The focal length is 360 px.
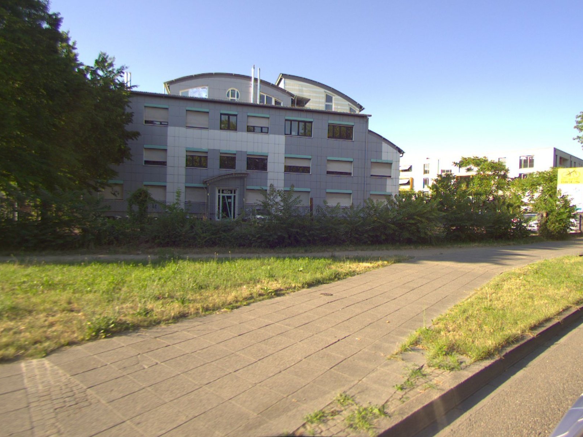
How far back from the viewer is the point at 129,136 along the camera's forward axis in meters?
28.8

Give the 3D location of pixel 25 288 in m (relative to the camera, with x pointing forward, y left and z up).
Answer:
(5.52, 3.96, -1.00)

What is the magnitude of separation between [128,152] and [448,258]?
2845 cm

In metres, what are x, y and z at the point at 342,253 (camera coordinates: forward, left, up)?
(11.06, -1.56, -1.03)

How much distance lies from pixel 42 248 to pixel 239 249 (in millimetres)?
5879

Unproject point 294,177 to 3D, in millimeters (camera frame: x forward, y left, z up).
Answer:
(34135, -373, 3774)

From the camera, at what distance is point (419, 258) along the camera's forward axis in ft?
32.8

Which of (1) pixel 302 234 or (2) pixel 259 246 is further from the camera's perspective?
(1) pixel 302 234

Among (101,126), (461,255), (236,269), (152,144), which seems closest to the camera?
(236,269)

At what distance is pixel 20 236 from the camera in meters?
11.0

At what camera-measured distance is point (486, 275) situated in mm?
7722

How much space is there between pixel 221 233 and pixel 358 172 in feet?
82.9

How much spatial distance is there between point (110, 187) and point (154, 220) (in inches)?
870

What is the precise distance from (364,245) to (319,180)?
2250 cm

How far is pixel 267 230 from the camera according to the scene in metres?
12.2

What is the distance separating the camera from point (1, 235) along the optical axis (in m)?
11.0

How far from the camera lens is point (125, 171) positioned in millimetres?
30959

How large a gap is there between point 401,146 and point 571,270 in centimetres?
2973

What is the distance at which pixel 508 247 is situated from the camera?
1352cm

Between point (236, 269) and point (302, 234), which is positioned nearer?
point (236, 269)

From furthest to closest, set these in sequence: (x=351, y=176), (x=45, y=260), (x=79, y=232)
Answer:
1. (x=351, y=176)
2. (x=79, y=232)
3. (x=45, y=260)

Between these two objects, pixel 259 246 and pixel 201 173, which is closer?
pixel 259 246

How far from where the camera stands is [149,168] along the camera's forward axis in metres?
31.3
